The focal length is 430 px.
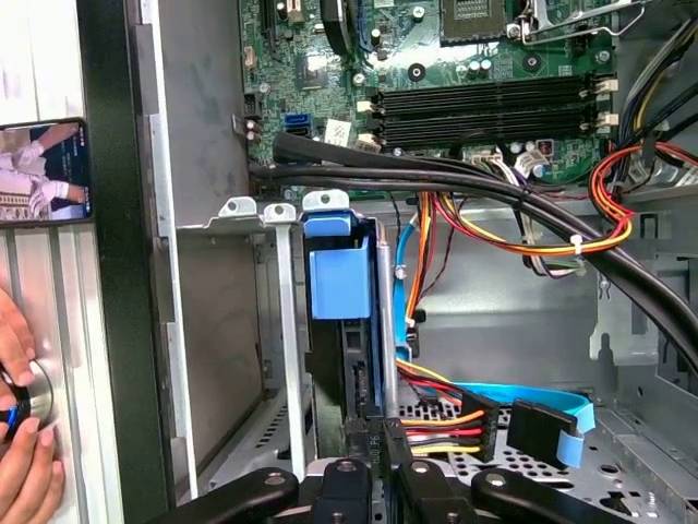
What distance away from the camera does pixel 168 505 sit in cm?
15.9

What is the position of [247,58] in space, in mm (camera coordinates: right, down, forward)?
(-71, -145, 299)

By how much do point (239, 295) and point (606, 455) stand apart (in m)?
0.23

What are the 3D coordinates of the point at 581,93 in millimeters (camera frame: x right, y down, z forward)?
(148, -111, 272)

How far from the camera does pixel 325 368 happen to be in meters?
0.17

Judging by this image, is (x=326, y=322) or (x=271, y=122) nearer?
(x=326, y=322)

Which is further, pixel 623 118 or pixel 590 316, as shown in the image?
pixel 590 316

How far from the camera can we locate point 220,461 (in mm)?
212

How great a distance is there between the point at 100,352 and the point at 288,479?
0.31 metres

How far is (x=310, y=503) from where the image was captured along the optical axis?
0.10m

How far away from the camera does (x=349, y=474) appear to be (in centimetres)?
10.8

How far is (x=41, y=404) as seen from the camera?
35.2cm

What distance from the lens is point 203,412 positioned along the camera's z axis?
21.3cm

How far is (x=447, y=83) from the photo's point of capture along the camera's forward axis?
0.29 metres

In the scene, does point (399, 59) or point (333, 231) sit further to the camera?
point (399, 59)

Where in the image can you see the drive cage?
(278, 329)

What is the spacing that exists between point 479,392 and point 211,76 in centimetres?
23.0

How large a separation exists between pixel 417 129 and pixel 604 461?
0.724ft

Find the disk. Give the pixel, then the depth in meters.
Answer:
(365,329), 0.168 meters
